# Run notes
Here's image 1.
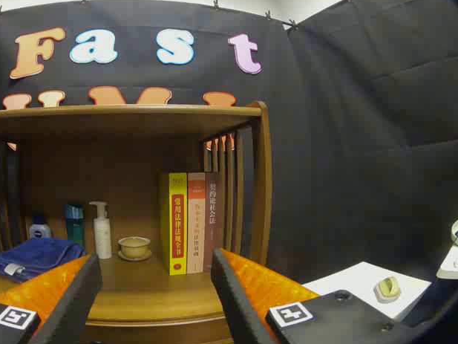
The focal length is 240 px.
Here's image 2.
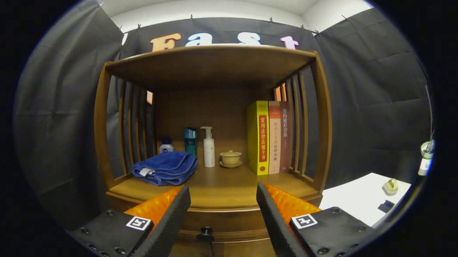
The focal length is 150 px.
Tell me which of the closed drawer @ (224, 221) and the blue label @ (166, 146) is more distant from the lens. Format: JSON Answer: {"value": "blue label"}
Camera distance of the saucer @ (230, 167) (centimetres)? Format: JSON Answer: {"value_cm": 56.3}
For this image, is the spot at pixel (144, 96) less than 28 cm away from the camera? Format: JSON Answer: {"value": false}
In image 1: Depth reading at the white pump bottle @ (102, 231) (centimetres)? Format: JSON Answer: {"value_cm": 58.1}
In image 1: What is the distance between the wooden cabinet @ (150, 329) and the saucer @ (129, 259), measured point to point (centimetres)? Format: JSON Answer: {"value_cm": 30.7}
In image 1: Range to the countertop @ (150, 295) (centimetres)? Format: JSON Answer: {"value_cm": 41.4}
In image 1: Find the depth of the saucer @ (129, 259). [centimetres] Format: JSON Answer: {"value_cm": 57.5}
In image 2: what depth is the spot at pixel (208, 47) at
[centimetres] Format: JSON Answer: {"value_cm": 27.2}
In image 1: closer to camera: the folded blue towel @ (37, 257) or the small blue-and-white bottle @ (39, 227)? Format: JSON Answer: {"value": "folded blue towel"}
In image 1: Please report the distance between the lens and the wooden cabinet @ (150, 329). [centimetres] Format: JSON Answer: {"value_cm": 30.8}
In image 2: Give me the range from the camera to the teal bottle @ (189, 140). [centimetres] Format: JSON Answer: {"value_cm": 57.6}
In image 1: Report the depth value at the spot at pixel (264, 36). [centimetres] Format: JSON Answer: {"value_cm": 126.9}
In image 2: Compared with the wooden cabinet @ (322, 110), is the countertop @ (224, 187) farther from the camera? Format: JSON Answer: {"value": true}
